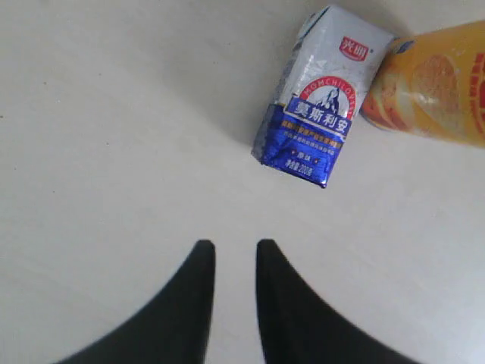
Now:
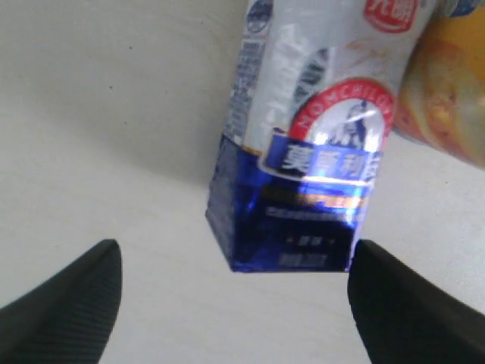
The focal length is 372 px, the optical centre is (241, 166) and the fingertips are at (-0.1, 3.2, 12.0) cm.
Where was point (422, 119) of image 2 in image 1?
[380, 104]
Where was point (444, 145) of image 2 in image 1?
[392, 119]
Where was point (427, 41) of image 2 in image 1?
[384, 64]
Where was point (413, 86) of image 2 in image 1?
[377, 87]
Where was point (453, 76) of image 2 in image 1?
[395, 78]
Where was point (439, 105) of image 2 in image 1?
[388, 94]
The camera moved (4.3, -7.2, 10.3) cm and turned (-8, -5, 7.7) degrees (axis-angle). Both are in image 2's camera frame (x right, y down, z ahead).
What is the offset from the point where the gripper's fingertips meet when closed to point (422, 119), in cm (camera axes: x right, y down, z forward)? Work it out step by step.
Match in image 1: (380, 104)
Lens distortion: small
With the camera's turn undone = (380, 104) rotated by (8, 5, -7.7) degrees = (410, 24)
Parallax in y = 24 - 119 = -95 px
Pixels from centre = 24 - 166 = -142 px
Depth = (focal length * move down - pixels from centre * move ahead) / parallax = (372 * (-7.2) - (-142) * 10.3) / (-95) = (-2678.4 - (-1462.6)) / (-95) = -1215.8 / (-95) = 12.8 cm
Right of the camera = (x - centre x) * depth / focal length = (422 - 241) * 12.8 / 372 = 6.2 cm
Down from the camera = (y - centre y) * depth / focal length = (119 - 166) * 12.8 / 372 = -1.6 cm
From the fingertips = (right, down, depth) - fingertips = (6.2, -1.6, 12.8) - (-0.1, 3.2, 12.0) = (6.3, -4.8, 0.8) cm
Would closing now pinch that exact spot? no
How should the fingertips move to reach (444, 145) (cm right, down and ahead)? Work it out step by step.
Match in image 1: (392, 119)
Lens distortion: small
With the camera's turn undone = (392, 119) rotated by (8, 5, -7.7) degrees = (425, 38)
Parallax in y = 38 - 145 = -107 px
Pixels from centre = 38 - 166 = -128 px
Depth = (focal length * move down - pixels from centre * move ahead) / parallax = (372 * (-7.2) - (-128) * 10.3) / (-107) = (-2678.4 - (-1318.4)) / (-107) = -1360 / (-107) = 12.7 cm
Right of the camera = (x - centre x) * depth / focal length = (444 - 241) * 12.7 / 372 = 6.9 cm
Down from the camera = (y - centre y) * depth / focal length = (145 - 166) * 12.7 / 372 = -0.7 cm
From the fingertips = (right, down, depth) - fingertips = (6.9, -0.7, 12.7) - (-0.1, 3.2, 12.0) = (7.0, -3.9, 0.7) cm
Would closing now pinch that exact spot? no
